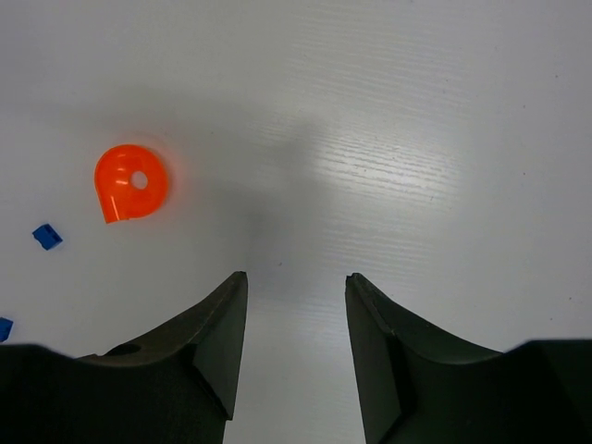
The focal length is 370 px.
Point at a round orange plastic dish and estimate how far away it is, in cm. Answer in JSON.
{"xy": [124, 201], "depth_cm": 24.0}
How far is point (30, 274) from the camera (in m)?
0.263
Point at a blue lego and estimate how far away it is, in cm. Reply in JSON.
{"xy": [46, 235], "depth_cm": 25.2}
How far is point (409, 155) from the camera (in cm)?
25.0
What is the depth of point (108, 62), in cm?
23.5
